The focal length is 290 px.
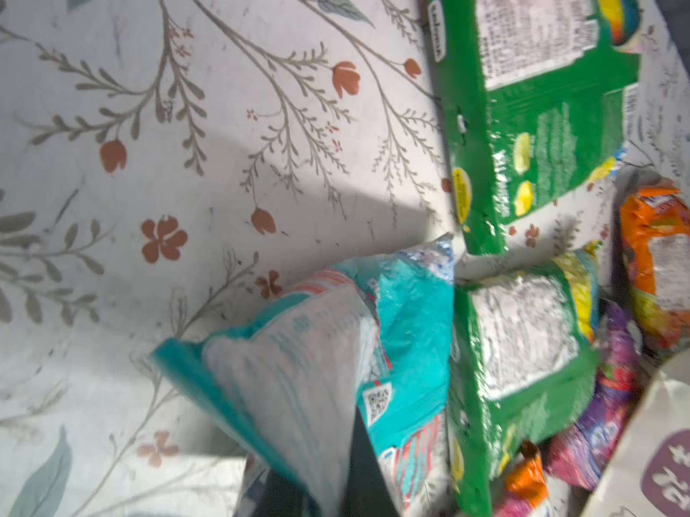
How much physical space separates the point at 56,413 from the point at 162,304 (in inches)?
1.89

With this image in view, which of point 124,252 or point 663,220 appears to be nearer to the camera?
point 124,252

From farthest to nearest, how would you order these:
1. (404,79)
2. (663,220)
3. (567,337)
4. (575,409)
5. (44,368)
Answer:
(663,220) > (575,409) > (567,337) > (404,79) > (44,368)

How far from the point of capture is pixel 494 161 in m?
0.156

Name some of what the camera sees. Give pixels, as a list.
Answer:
- teal snack packet [400, 322]

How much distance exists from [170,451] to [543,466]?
269mm

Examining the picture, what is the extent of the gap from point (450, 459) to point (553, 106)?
211mm

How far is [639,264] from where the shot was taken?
0.262 m

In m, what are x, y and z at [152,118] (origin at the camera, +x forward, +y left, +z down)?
(0.101, 0.071, -0.048)

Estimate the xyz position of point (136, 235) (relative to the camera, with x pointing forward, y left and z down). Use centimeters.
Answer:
(10.1, 7.7, -0.8)

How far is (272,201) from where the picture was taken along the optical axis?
0.413 ft

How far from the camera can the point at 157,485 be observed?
11.3 centimetres

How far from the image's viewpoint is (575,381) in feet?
0.674

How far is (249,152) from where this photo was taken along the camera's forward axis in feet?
0.390

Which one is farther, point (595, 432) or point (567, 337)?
point (595, 432)

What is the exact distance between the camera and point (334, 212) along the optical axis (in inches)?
5.58

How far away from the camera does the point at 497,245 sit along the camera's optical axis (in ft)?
0.545

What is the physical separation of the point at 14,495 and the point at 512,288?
237 millimetres
